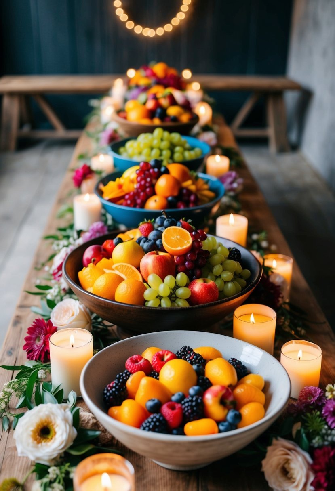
**Question:** Depth of the bunch of green grapes @ [159, 147] from the viewer, in feet? Tell me briefly.
**Answer:** Roughly 7 feet.

**Question:** What is the depth value of the white pillar candle @ [69, 357], in feet? Tell me briefly.
**Answer:** Depth: 4 feet.

**Question:** Which object, the white pillar candle @ [69, 357] or the mixed fruit arrangement @ [163, 265], has the longer longest side? Tell me briefly.
**Answer:** That's the mixed fruit arrangement.

**Question:** Pick the nearer of the mixed fruit arrangement @ [163, 265] and the blue ceramic bowl @ [148, 215]. Tell me briefly.
**Answer:** The mixed fruit arrangement.

**Question:** Which thing is bigger actually, the bunch of green grapes @ [159, 147] or the blue ceramic bowl @ [148, 215]? Tell me briefly.
**Answer:** The bigger one is the blue ceramic bowl.

